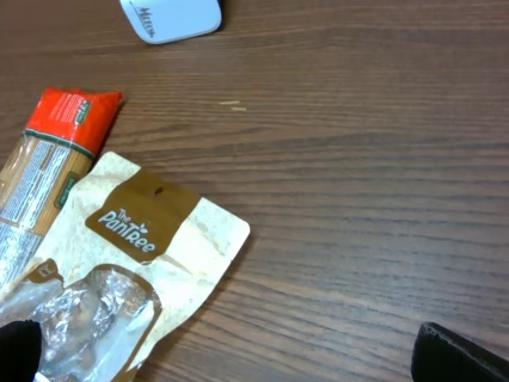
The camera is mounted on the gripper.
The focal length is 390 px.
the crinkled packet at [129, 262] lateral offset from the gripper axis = 7 cm left
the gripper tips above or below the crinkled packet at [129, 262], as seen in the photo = below
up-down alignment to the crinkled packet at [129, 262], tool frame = 8 cm down
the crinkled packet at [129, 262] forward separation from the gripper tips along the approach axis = 16 cm
